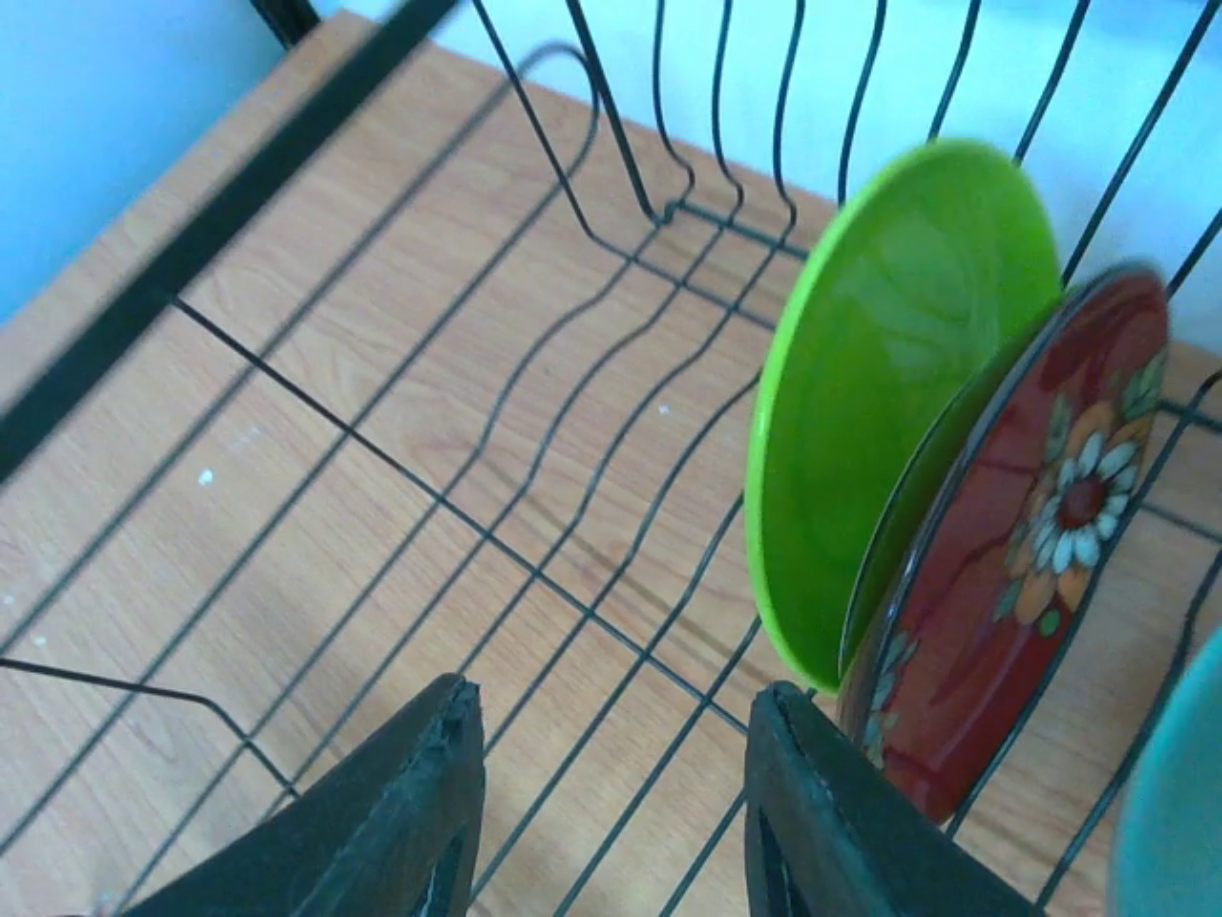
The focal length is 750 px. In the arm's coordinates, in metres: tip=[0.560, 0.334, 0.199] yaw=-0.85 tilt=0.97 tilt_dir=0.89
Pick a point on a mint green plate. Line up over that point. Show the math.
Mint green plate: pixel (930, 272)
Where the gripper would land: (753, 785)
Gap right in the image ≈ 0.066 m
Gap up in the image ≈ 0.118 m
Image right, in the arm's axes = (cos(yaw), sin(yaw)) = (cos(-0.85), sin(-0.85)) = (0.660, -0.751)
Image up, in the arm's axes = (-sin(yaw), cos(yaw)) = (0.751, 0.660)
Move = gap right × image right + gap up × image up = 0.066 × (0.660, -0.751) + 0.118 × (0.751, 0.660) = (0.132, 0.028) m
New position = tip + move = (0.560, 0.334) + (0.132, 0.028) = (0.692, 0.362) m
Length of the move = √(0.132² + 0.028²) = 0.135 m
Lined up before moving (within 0.02 m)? 0.135 ≥ 0.02, so no
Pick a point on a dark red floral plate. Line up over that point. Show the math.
Dark red floral plate: pixel (978, 616)
Where the gripper would land: (753, 785)
Gap right in the image ≈ 0.071 m
Gap up in the image ≈ 0.040 m
Image right, in the arm's axes = (cos(yaw), sin(yaw)) = (cos(-0.85), sin(-0.85)) = (0.660, -0.751)
Image up, in the arm's axes = (-sin(yaw), cos(yaw)) = (0.751, 0.660)
Move = gap right × image right + gap up × image up = 0.071 × (0.660, -0.751) + 0.040 × (0.751, 0.660) = (0.077, -0.027) m
New position = tip + move = (0.560, 0.334) + (0.077, -0.027) = (0.637, 0.307) m
Length of the move = √(0.077² + (-0.027)²) = 0.082 m
Lined up before moving (within 0.02 m)? 0.082 ≥ 0.02, so no
